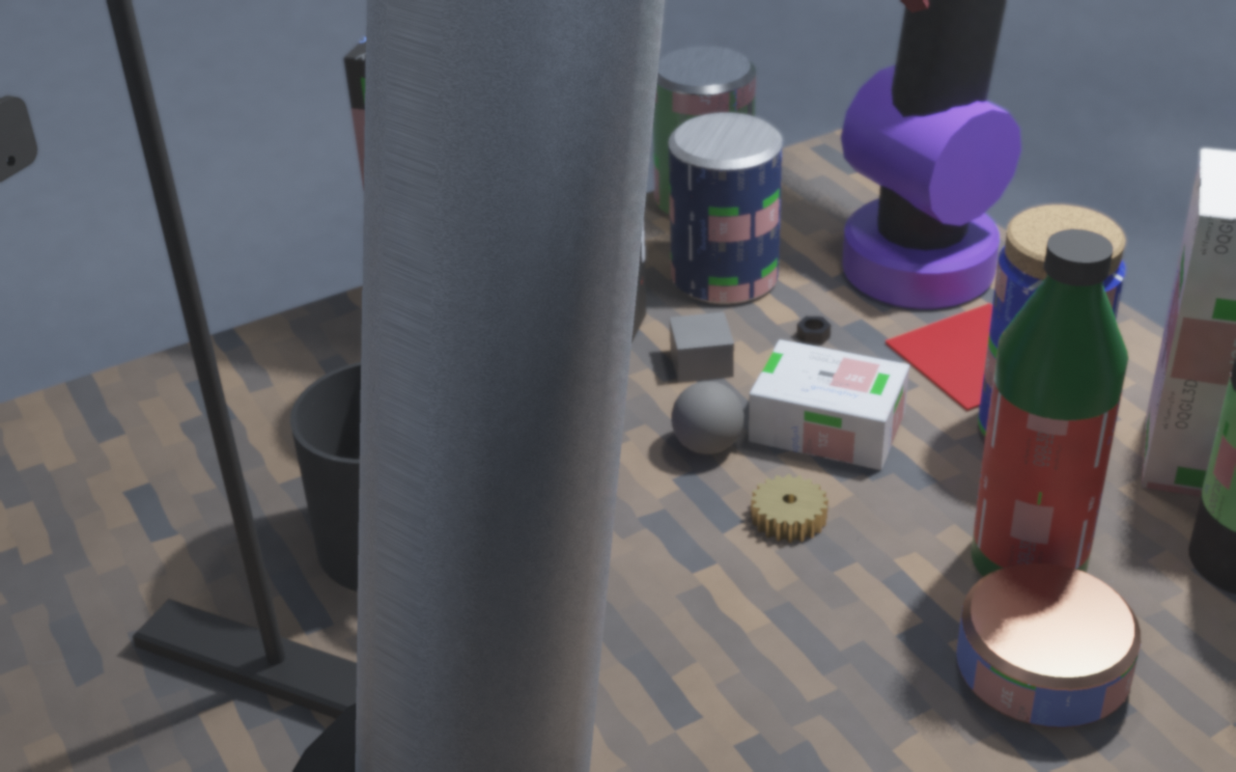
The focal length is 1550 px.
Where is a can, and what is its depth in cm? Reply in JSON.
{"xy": [1048, 645], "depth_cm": 74.0}
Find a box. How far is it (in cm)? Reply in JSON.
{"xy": [828, 403], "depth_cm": 89.5}
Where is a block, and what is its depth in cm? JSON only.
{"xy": [701, 346], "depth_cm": 96.5}
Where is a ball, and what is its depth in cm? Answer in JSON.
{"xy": [707, 417], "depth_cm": 89.3}
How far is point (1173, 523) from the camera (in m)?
0.857
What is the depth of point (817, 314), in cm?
103.6
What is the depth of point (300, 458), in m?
0.805
